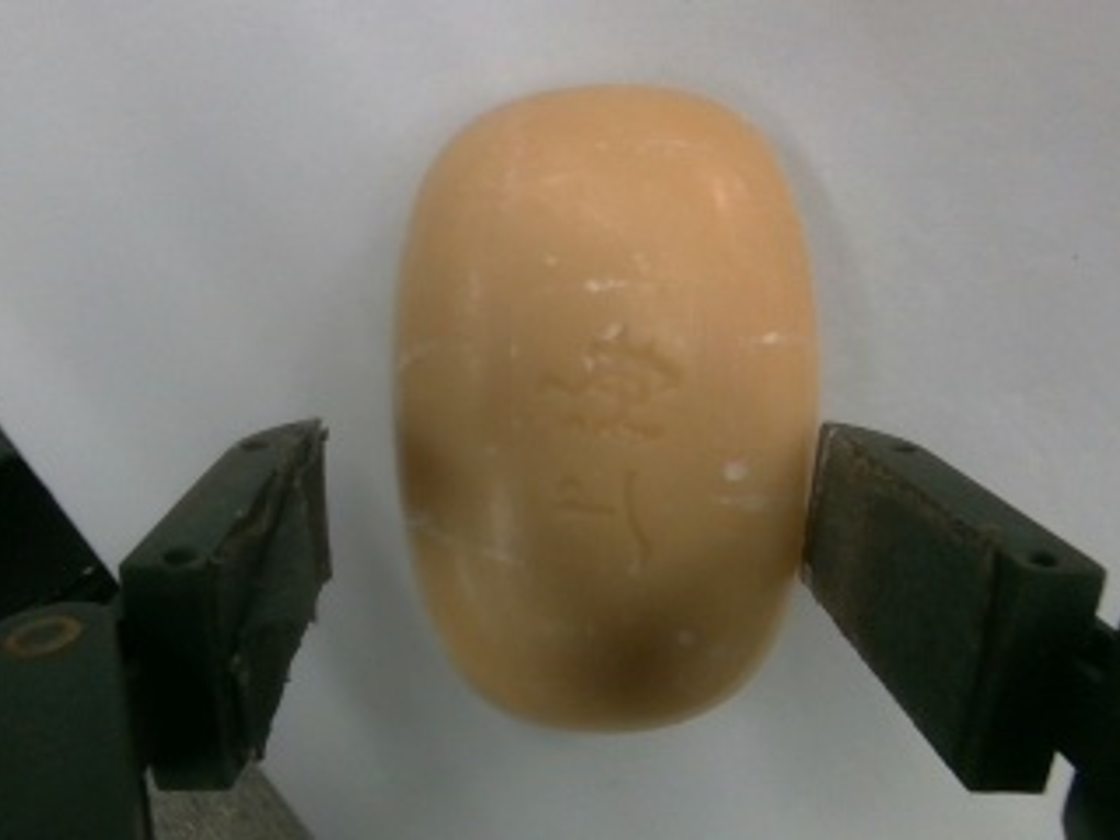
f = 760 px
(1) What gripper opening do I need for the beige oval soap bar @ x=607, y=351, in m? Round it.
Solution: approx. 0.05 metres
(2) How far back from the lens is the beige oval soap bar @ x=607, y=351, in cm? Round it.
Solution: approx. 10 centimetres
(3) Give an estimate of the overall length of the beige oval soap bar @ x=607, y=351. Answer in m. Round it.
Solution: approx. 0.09 metres
